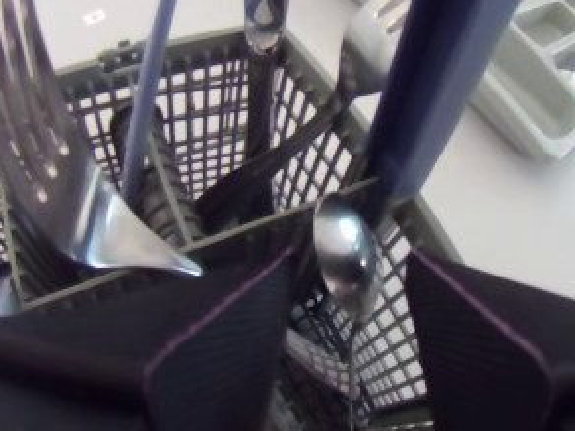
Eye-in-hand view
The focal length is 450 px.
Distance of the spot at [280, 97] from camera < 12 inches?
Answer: yep
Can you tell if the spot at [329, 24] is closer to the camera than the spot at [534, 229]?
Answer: nope
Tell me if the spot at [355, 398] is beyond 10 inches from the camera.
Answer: nope
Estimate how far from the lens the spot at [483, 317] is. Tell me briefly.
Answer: It's roughly 2.4 inches from the lens.
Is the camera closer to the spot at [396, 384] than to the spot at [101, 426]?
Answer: nope
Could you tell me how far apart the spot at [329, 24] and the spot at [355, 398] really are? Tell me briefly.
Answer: Close to 11.2 inches.
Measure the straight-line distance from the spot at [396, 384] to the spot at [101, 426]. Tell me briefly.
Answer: They're about 5.9 inches apart.
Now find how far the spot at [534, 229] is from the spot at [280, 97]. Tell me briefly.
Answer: The distance is about 8.1 inches.
